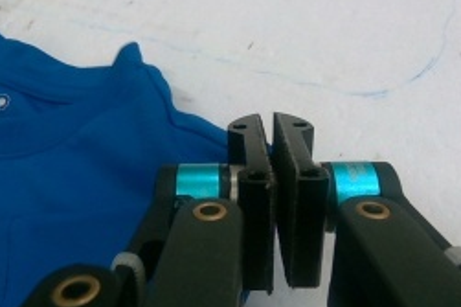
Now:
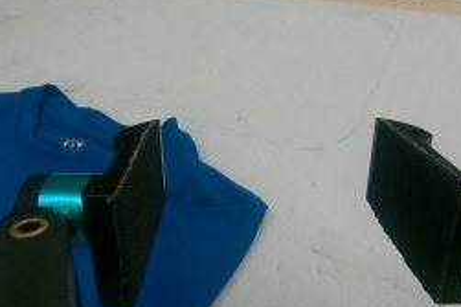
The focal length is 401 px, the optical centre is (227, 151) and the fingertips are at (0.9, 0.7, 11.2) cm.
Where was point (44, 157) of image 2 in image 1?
out of view
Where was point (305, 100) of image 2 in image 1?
[351, 11]
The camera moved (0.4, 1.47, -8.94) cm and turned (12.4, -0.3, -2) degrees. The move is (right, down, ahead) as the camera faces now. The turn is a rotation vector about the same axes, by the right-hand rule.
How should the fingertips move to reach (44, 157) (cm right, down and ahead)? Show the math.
Same point in image 1: out of view, so can't triangulate
Estimated depth: about 26.2 cm
Right of the camera = (x - centre x) * depth / focal length = (44 - 227) * 26.2 / 401 = -12.0 cm
Down from the camera = (y - centre y) * depth / focal length = (157 - 151) * 26.2 / 401 = 0.4 cm
From the fingertips = (right, down, depth) - fingertips = (-12.0, 0.4, 26.2) - (0.9, 0.7, 11.2) = (-12.9, -0.3, 15.0) cm
Between the fingers? no
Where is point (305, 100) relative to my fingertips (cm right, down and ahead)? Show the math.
Same point in image 1: (351, 11)
Lens distortion: small
Without the rotation = (351, 11) rotated by (-12.4, 0.3, 2) degrees = (350, 107)
Parallax in x = 350 - 305 = 45 px
Pixels from centre = 350 - 227 = 123 px
Depth = (focal length * move right - pixels from centre * move ahead) / parallax = (401 * 0.4 - 123 * (-8.94)) / 45 = (160.4 - (-1099.62)) / 45 = 1260.02 / 45 = 28.0 cm
Right of the camera = (x - centre x) * depth / focal length = (305 - 227) * 28.0 / 401 = 5.4 cm
Down from the camera = (y - centre y) * depth / focal length = (100 - 151) * 28.0 / 401 = -3.6 cm
From the fingertips = (right, down, depth) - fingertips = (5.4, -3.6, 28.0) - (0.9, 0.7, 11.2) = (4.5, -4.3, 16.8) cm
Between the fingers? no
